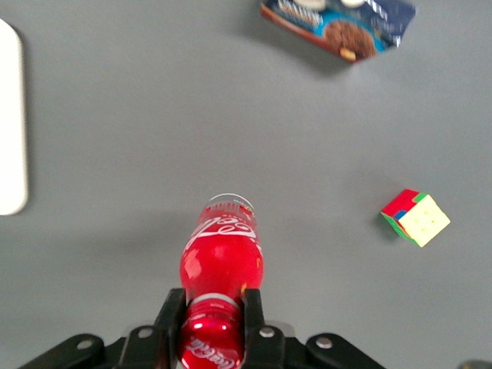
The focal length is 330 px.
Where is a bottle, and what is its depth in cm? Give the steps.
Pixel: (222, 259)
Edges: (183, 285), (258, 287)
Size in pixels = √((258 − 183)² + (287 − 285)²) = 75 px
Actual size ≈ 4.1 cm
Depth = focal length × actual size / size in pixels = 330 × 4.1 / 75 = 18.0 cm
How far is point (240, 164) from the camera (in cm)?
49.0
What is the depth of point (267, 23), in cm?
45.6
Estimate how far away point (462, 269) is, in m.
0.549
